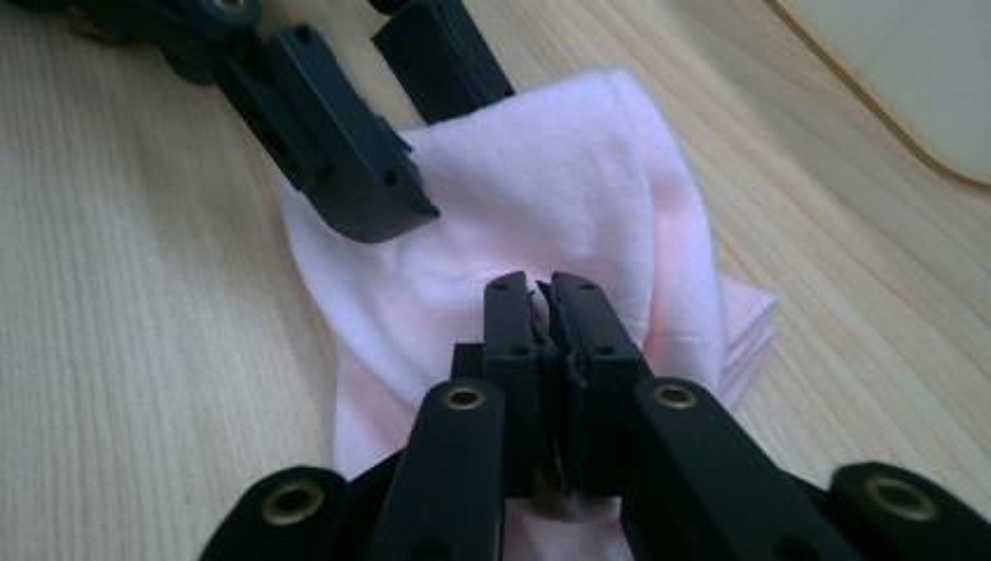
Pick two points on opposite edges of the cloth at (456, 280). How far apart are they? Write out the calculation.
Real size ~ 7.5 cm
Endpoints: (321, 308), (706, 229)
Apparent size = sqrt((706 - 321)**2 + (308 - 229)**2) = 393 px
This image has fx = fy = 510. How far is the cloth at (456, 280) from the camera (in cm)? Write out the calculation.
Distance from the camera = focal length * real size / apparent size = 510 * 7.5 / 393 = 9.7 cm
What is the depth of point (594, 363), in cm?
7.1
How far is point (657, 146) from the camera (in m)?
0.096
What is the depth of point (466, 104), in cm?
11.7
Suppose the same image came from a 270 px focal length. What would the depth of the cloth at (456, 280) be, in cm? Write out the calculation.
Distance from the camera = focal length * real size / apparent size = 270 * 7.5 / 393 = 5.2 cm
